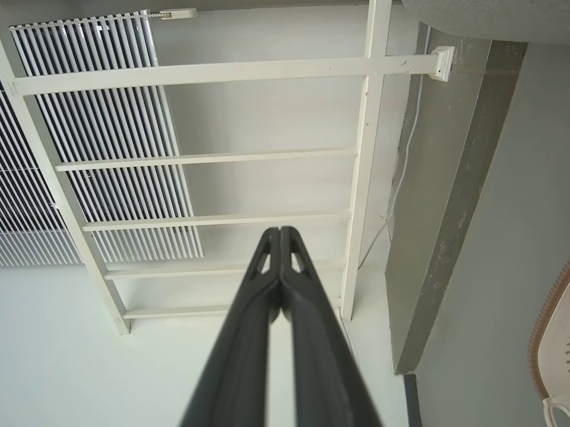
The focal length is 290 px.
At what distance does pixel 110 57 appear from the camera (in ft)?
2.34

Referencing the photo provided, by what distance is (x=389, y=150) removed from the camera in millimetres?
1016

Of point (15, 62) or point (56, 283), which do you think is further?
point (56, 283)

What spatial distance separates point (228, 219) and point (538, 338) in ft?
2.33

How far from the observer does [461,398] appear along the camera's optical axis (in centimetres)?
81.5

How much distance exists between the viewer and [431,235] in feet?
2.61

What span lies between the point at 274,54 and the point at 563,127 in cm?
71.5

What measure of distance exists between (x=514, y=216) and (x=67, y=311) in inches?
59.89

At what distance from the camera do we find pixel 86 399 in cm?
103.3

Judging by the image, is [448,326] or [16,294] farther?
[16,294]

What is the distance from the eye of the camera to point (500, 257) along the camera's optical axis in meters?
0.65

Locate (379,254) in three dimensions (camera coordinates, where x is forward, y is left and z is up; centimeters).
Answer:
(114.7, -36.5, -16.1)

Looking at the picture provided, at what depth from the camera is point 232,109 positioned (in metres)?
0.95

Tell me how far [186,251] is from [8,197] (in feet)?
2.29

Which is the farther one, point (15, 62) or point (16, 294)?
point (16, 294)

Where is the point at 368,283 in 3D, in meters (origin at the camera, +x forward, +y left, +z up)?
(1.150, -0.325, -0.275)

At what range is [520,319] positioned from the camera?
60.5cm

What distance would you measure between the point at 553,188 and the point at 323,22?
0.70 metres

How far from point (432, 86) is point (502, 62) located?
0.650ft

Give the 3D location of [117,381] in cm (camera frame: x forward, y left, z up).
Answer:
(105.4, 63.1, -63.6)

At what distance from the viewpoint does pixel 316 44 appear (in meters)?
0.87
